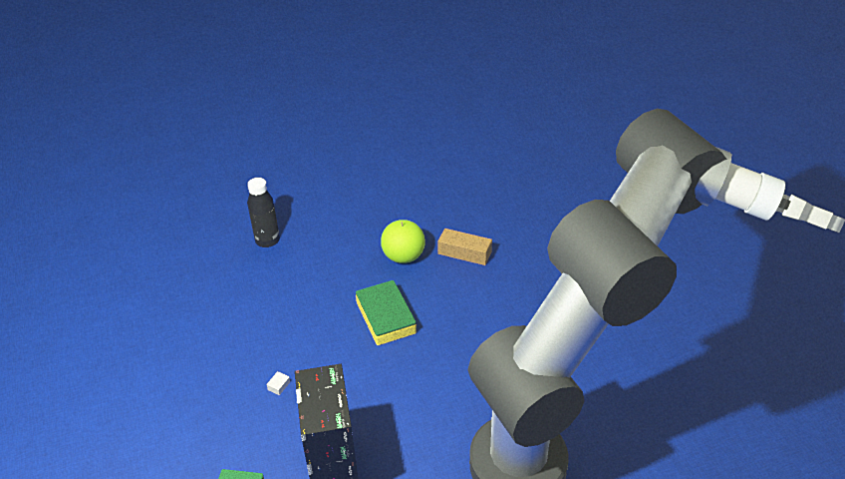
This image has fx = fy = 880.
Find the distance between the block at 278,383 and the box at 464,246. Roughly 0.40 meters.
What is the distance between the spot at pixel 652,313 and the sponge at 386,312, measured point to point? Roughly 0.43 meters.
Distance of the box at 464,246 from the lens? Roughly 1.51 meters.
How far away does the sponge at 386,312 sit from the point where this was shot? Roughly 1.40 meters.
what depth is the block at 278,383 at Roughly 1.32 meters.
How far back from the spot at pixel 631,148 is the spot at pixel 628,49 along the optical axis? Roughly 0.84 meters.
